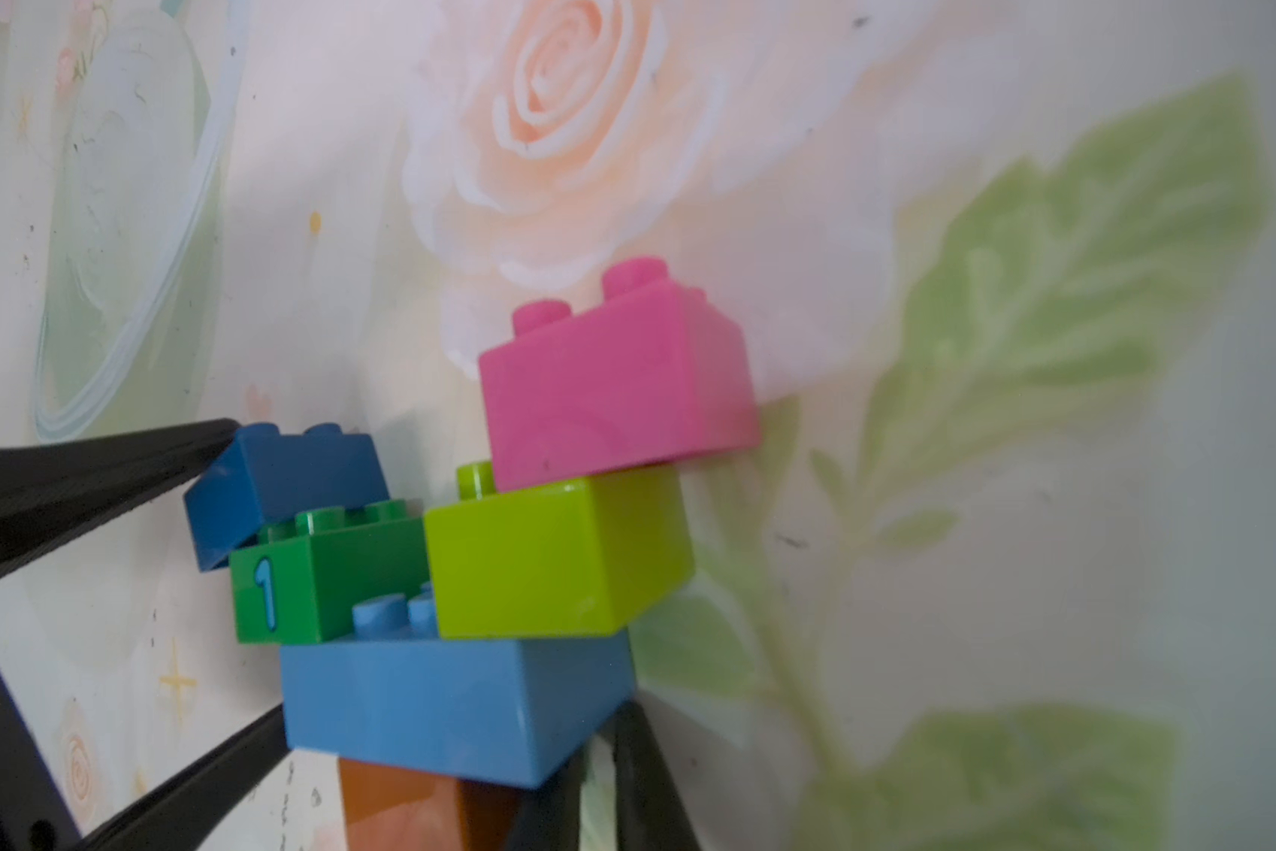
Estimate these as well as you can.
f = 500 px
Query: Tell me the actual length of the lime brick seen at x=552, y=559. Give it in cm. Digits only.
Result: 4.3
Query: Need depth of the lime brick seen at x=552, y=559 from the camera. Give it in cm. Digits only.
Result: 7.0
